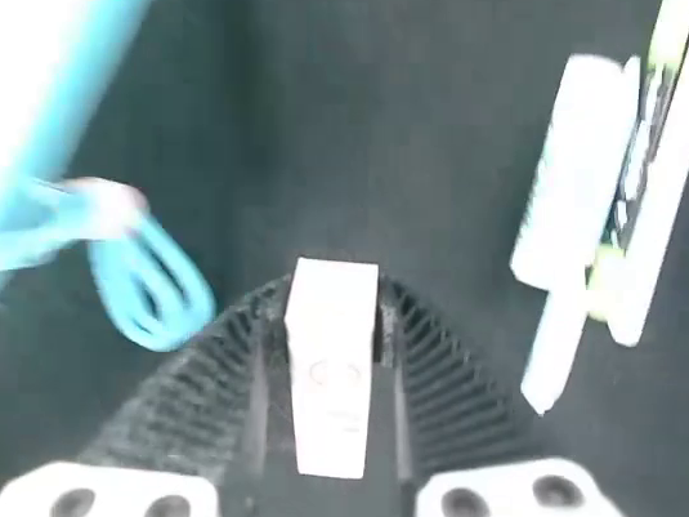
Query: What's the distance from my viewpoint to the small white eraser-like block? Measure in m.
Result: 0.128 m
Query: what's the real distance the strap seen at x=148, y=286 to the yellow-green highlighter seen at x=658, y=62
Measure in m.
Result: 0.213 m
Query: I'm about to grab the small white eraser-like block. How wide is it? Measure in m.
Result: 0.018 m
